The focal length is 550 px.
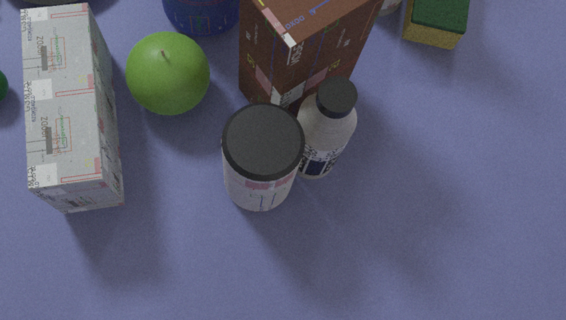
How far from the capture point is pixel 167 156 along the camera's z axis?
0.54 meters

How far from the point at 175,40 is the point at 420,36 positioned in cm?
26.3

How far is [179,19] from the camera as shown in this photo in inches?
21.87

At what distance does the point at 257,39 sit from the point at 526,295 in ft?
1.17

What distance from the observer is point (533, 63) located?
23.91 inches

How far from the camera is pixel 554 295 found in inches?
20.92

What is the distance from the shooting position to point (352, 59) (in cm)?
50.5

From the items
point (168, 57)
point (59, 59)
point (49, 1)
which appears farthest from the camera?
point (49, 1)

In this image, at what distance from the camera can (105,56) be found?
53.1cm

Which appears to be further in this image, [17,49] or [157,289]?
[17,49]

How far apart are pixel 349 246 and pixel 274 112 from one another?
17.1cm

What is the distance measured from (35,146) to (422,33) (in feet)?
1.30

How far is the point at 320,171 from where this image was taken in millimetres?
518

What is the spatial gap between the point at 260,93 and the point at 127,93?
14.6 cm

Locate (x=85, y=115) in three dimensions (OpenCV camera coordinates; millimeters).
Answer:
(-162, -36, 448)

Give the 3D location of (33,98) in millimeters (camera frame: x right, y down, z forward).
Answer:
(-206, -51, 449)

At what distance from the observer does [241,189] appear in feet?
1.51

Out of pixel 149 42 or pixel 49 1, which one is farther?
pixel 49 1

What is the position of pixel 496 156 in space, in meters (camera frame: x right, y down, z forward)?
(0.224, -0.004, 0.570)

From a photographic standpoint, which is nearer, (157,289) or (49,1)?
(157,289)

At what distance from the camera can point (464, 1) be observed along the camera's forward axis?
1.894 feet

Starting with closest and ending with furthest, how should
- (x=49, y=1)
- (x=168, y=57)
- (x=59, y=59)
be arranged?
(x=59, y=59), (x=168, y=57), (x=49, y=1)

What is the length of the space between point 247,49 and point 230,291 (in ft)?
0.72
